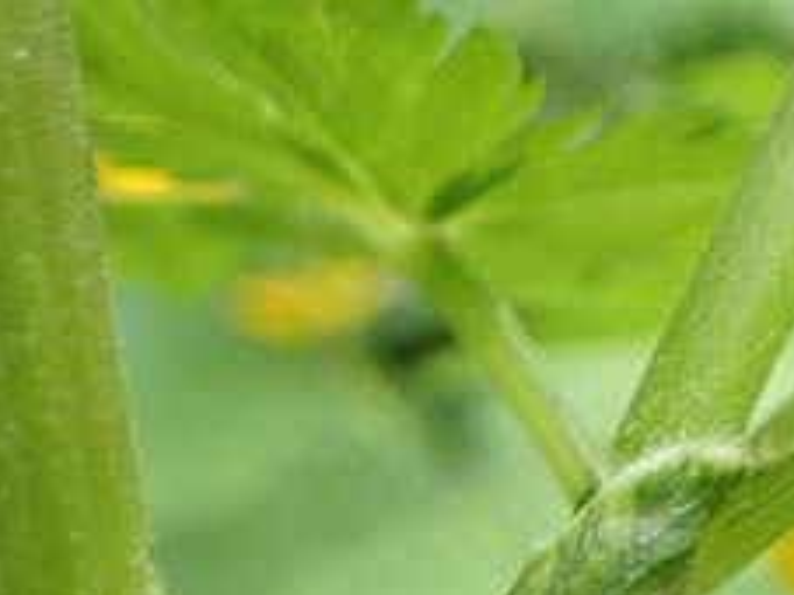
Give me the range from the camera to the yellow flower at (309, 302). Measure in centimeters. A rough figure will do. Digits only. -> 48
